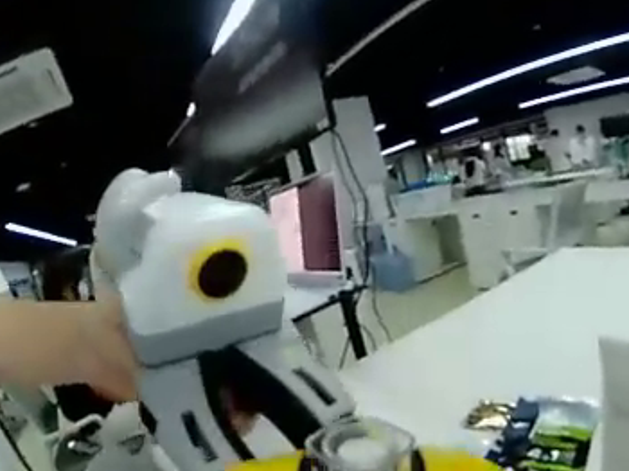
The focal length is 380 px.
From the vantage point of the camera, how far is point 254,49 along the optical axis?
0.731m

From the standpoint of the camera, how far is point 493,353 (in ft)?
1.818

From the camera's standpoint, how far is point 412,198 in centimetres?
377.3

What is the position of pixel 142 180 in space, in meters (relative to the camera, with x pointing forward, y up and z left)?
(0.161, 0.027, 0.079)

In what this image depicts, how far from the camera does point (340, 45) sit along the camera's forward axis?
3626 millimetres

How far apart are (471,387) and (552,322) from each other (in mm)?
245

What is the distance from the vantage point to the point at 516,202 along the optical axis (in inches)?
106.53

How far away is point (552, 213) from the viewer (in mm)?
1668

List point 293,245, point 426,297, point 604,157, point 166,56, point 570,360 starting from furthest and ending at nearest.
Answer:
point 604,157, point 426,297, point 166,56, point 293,245, point 570,360

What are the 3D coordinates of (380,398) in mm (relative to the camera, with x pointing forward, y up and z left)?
(534, -249, -97)

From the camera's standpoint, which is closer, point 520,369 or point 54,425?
point 520,369

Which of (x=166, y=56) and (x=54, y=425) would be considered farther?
(x=166, y=56)

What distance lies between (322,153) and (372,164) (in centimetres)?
73.5

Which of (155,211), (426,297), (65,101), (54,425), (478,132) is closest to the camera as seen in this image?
(155,211)

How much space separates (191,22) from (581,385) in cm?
307.3

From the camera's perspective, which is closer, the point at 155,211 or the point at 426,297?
the point at 155,211

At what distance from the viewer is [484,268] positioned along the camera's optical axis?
291.7 centimetres

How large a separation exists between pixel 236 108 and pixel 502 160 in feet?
16.750

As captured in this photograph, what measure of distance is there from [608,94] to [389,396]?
19.565 ft

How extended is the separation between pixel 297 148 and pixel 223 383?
577 mm

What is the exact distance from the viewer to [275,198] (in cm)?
101.4

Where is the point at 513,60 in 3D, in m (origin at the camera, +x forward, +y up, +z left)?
(4.204, 2.483, -2.559)

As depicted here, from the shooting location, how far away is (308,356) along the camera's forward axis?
6.94 inches
